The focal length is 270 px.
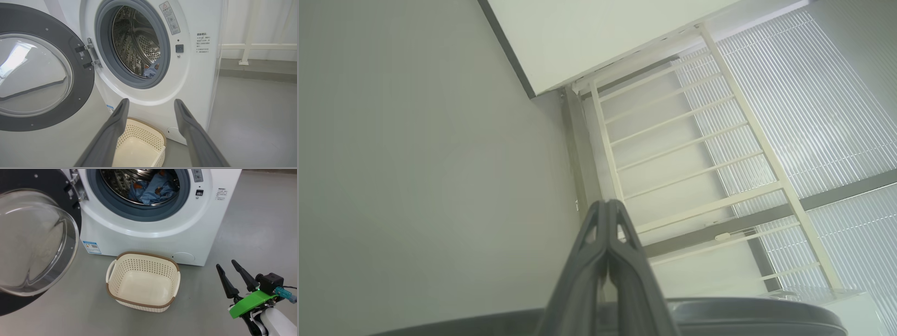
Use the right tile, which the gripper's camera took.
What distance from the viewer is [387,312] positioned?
483 mm

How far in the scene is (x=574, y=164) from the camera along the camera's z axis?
1581mm

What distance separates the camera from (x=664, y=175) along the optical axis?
1445 millimetres

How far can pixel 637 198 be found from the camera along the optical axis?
1460 mm

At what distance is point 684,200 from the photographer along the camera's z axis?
136.2cm

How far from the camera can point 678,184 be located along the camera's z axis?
4.586ft

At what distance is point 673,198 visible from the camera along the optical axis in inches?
54.67

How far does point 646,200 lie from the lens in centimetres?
143.7

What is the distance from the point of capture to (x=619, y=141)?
157.9 centimetres
